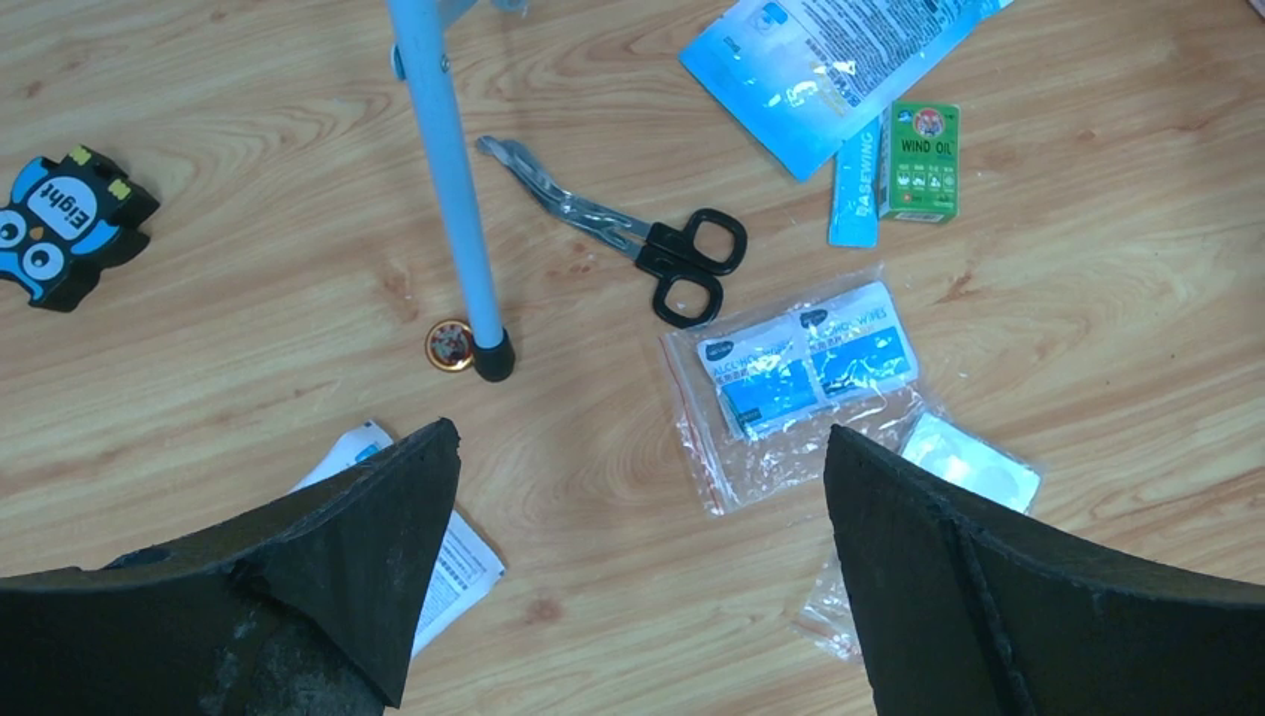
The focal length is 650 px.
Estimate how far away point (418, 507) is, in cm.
12.3
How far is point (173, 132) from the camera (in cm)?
32.1
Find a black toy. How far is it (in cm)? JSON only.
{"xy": [76, 212], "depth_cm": 29.6}
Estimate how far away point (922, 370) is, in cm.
32.5
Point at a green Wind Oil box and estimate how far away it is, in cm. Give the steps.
Location: (919, 126)
Edges: (916, 220), (924, 104)
Apparent span = √((924 - 916)² + (220 - 104)²) = 116 px
True span ≈ 5.8 cm
Distance from the camera = focal length · true span / apparent span = 650 · 5.8 / 116 = 32.5 cm
